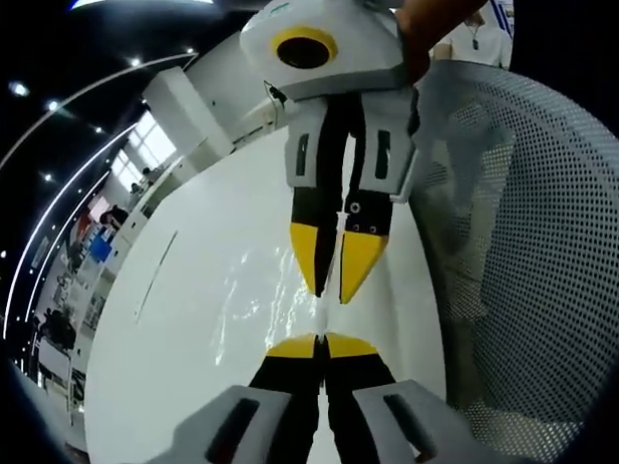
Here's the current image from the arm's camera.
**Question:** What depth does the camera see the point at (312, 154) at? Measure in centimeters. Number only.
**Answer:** 12.5

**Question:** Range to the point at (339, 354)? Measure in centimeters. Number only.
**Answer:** 8.3

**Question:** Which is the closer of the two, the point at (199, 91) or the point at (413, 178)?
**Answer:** point at (413, 178)

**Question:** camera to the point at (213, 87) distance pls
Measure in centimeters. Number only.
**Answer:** 353.9

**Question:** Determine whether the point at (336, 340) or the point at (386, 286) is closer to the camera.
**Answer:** point at (336, 340)

